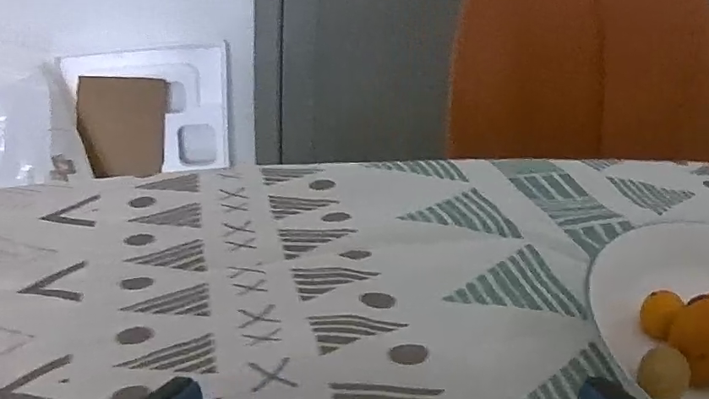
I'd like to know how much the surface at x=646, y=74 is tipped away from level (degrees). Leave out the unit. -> 70
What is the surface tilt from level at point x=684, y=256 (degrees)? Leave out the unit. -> 35
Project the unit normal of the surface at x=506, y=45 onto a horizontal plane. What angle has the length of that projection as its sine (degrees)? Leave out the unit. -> 62
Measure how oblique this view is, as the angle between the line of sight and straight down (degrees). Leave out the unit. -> 62
